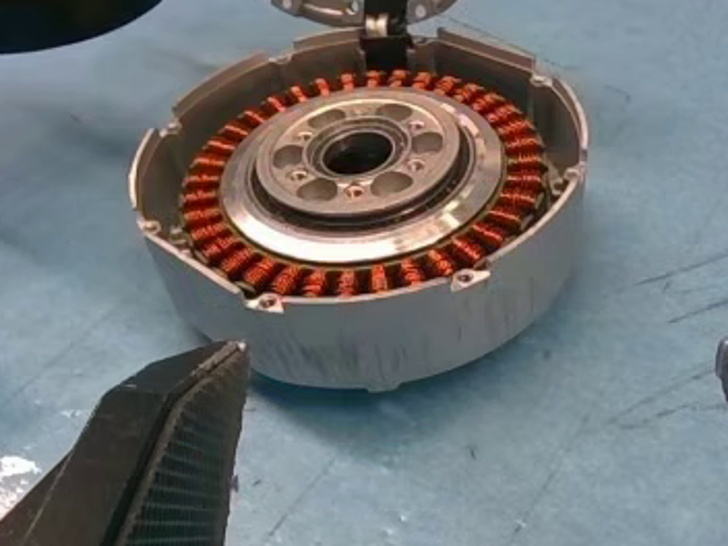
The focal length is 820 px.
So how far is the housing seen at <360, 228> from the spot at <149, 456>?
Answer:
around 93 mm
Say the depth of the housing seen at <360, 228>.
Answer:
around 163 mm
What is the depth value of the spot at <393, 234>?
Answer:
around 161 mm
